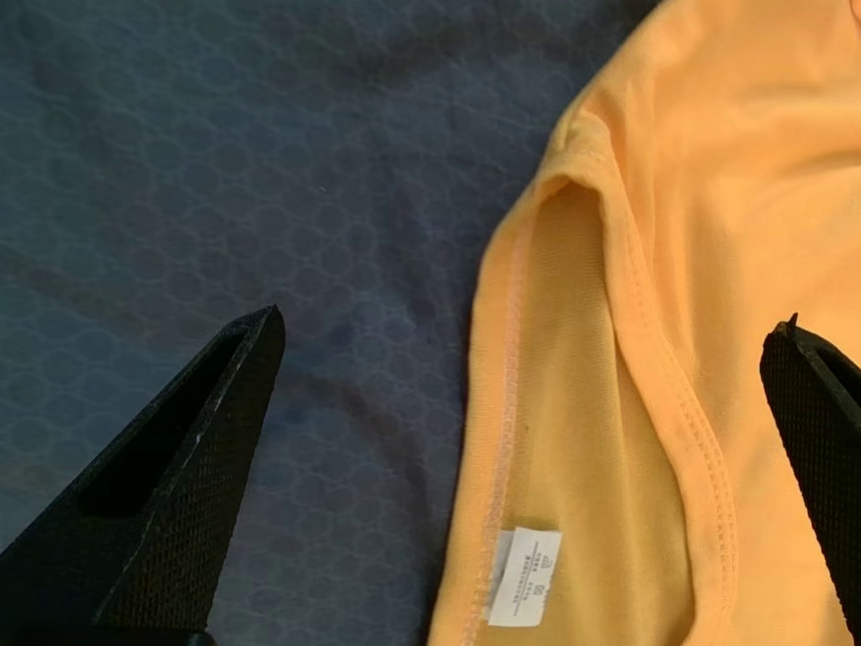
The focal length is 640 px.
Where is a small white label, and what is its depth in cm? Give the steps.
Pixel: (524, 575)
Edges: (515, 626), (531, 529)
Size in pixels = √((531 − 515)² + (626 − 529)²) = 98 px
True size ≈ 2.3 cm
Depth = focal length × true size / size in pixels = 640 × 2.3 / 98 = 15.0 cm
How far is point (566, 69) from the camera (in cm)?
16.2
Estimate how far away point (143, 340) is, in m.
0.139
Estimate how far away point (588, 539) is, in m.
0.149
